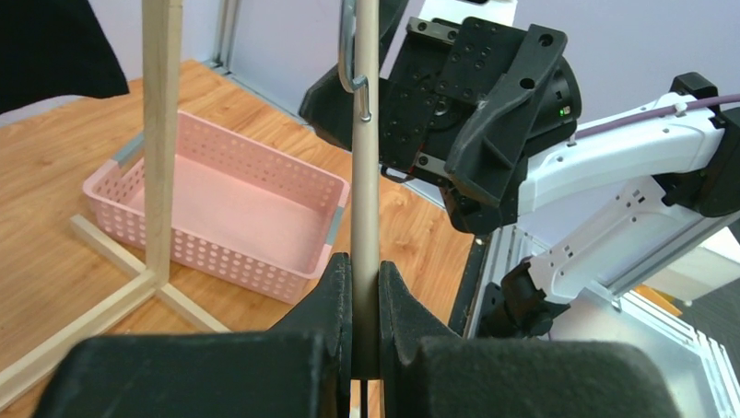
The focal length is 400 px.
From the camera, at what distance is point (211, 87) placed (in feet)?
2.658

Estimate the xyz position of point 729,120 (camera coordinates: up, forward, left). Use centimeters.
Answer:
(7.5, 33.1, -30.3)

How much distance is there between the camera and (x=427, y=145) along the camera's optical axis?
0.245 metres

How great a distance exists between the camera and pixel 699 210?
383mm

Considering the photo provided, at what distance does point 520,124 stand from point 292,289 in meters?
0.379

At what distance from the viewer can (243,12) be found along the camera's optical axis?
2.811 ft

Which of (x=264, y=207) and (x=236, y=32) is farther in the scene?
(x=236, y=32)

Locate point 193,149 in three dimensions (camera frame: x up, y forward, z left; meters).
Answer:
(0.095, 0.638, 0.283)

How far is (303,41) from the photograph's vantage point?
33.22 inches

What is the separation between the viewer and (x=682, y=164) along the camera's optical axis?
0.353 metres

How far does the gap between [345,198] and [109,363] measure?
1.909 ft

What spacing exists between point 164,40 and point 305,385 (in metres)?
0.298

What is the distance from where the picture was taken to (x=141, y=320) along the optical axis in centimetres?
45.6

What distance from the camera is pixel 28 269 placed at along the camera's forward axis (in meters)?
0.448

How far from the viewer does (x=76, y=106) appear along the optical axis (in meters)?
0.638

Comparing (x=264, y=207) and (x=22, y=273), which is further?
(x=264, y=207)

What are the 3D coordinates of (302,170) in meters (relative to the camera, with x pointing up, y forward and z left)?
(0.060, 0.635, 0.107)

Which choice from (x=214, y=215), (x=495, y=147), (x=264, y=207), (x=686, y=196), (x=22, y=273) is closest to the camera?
(x=495, y=147)

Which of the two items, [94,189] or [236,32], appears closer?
[94,189]

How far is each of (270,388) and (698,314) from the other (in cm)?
276.3

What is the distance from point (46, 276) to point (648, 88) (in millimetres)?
898

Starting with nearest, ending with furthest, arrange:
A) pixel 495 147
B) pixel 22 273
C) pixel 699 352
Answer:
pixel 495 147 < pixel 22 273 < pixel 699 352

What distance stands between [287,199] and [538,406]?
662 mm
